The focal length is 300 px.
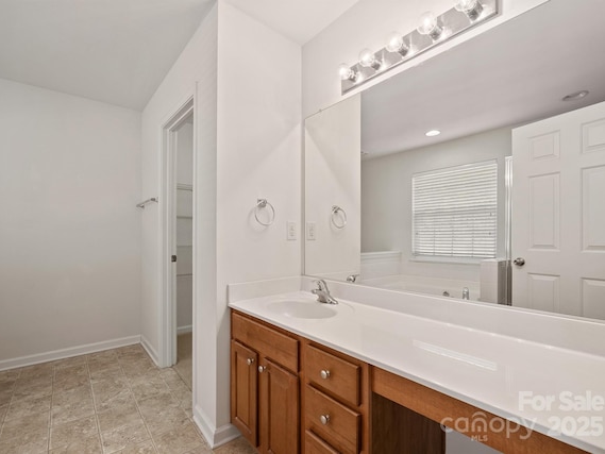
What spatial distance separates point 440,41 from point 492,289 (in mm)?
1099

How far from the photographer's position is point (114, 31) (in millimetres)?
1982

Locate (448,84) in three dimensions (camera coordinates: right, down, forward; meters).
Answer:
(0.66, -0.65, 1.42)

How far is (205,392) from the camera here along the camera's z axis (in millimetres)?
1815

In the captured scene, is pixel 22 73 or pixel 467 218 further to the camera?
pixel 22 73

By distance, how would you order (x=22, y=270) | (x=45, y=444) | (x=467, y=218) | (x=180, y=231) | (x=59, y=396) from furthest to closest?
(x=180, y=231)
(x=22, y=270)
(x=59, y=396)
(x=45, y=444)
(x=467, y=218)

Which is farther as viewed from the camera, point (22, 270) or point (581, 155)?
point (22, 270)

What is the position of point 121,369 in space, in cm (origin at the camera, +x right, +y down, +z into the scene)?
(-158, 125, 257)

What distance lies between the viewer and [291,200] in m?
2.03

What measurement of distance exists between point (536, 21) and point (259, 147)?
4.44 ft

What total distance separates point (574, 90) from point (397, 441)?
1333 millimetres

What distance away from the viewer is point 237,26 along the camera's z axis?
178 cm

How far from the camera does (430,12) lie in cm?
141

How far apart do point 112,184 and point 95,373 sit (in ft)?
5.92

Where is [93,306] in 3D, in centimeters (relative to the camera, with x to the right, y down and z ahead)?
(-212, 80, 296)

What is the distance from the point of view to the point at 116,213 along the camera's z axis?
3.10 m

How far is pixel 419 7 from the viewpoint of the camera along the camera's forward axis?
57.4 inches

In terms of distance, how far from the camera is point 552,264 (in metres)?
1.11

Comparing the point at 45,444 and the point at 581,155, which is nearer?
the point at 581,155

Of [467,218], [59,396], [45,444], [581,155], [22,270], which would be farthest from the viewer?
[22,270]

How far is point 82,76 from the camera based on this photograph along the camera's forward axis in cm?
251

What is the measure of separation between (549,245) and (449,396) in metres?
0.68

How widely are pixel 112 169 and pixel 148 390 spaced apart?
2.19 metres
